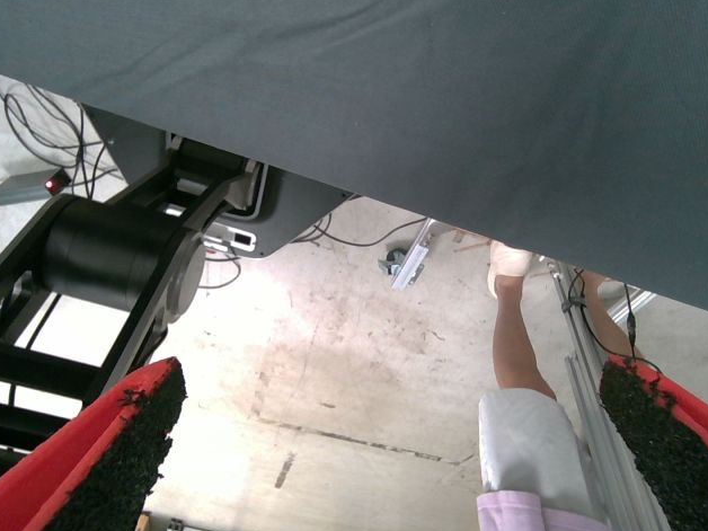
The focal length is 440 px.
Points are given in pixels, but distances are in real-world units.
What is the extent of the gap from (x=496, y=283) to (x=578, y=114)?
1.172 m

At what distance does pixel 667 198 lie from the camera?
227 mm

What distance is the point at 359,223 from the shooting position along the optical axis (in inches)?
56.46

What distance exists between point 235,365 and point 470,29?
83.08 inches

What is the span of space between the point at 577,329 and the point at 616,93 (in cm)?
93.5

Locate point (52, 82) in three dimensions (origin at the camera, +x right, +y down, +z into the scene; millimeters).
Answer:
(-150, -91, 216)

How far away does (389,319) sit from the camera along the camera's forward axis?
5.757ft

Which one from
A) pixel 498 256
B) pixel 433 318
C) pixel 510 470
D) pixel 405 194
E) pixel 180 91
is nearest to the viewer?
pixel 180 91

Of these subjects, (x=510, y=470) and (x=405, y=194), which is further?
(x=510, y=470)

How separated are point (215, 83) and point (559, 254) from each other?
21.1 centimetres

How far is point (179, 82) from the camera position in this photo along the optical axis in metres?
0.211

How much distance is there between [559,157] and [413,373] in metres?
1.887

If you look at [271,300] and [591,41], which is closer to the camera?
[591,41]

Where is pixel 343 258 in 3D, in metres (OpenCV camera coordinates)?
(-0.038, -0.024, 1.547)

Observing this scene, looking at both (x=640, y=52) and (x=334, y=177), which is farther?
(x=334, y=177)

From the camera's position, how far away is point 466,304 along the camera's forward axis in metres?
1.652

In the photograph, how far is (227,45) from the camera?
0.198 m

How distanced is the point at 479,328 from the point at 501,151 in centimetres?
161.2

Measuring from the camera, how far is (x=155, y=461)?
8.3cm

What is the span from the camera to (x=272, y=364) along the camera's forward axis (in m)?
2.075

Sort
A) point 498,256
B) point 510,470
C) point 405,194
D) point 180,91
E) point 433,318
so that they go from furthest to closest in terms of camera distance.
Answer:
point 433,318
point 498,256
point 510,470
point 405,194
point 180,91

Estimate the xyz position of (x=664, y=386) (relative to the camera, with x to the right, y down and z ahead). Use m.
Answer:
(0.058, 0.022, 0.080)

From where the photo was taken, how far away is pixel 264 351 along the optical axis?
200.3cm
